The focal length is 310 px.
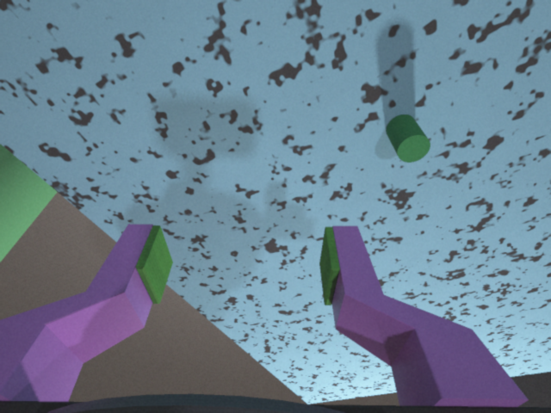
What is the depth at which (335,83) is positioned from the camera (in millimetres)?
153

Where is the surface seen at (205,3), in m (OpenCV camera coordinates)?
(-0.029, -0.084, 0.130)

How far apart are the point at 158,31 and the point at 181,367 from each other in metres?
2.61

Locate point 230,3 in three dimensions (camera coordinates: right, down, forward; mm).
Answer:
(-19, -84, 130)

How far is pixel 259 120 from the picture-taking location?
0.542 feet

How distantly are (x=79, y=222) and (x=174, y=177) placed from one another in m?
1.34

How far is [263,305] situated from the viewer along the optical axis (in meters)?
0.29

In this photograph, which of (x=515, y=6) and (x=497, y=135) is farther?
(x=497, y=135)

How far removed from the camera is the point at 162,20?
134 mm

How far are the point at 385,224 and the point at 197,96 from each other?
14.7 centimetres

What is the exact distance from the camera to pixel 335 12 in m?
0.13

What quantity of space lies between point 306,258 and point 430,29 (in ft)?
0.54

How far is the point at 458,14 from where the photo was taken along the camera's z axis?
0.13m

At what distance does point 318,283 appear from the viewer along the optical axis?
26.6cm

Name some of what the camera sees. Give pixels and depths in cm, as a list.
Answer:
- cap (407, 138): 14.8 cm

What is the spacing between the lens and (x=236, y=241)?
0.755ft

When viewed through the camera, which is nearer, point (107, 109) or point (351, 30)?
point (351, 30)

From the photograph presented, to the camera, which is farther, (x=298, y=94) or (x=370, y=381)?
(x=370, y=381)
